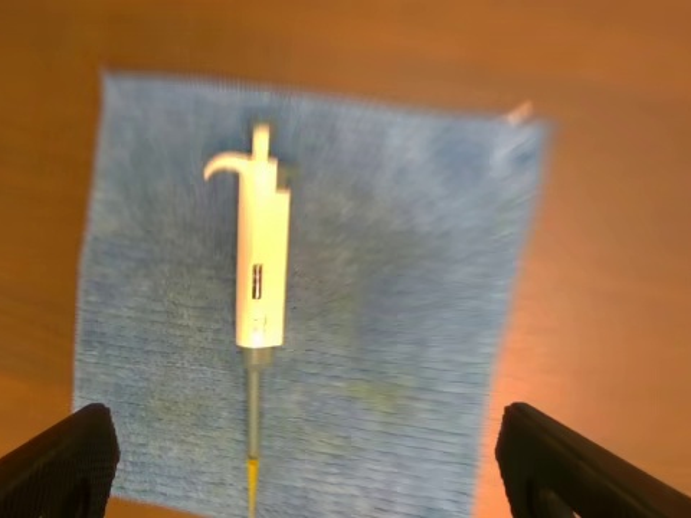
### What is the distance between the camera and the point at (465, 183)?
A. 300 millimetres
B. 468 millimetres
A

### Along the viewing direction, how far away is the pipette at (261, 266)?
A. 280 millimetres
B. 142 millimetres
A

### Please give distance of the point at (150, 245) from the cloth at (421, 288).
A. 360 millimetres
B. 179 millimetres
B

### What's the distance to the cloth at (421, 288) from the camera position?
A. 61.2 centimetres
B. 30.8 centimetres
B

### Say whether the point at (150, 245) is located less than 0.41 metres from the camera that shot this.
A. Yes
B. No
A

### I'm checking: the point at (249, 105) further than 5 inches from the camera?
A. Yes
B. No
A

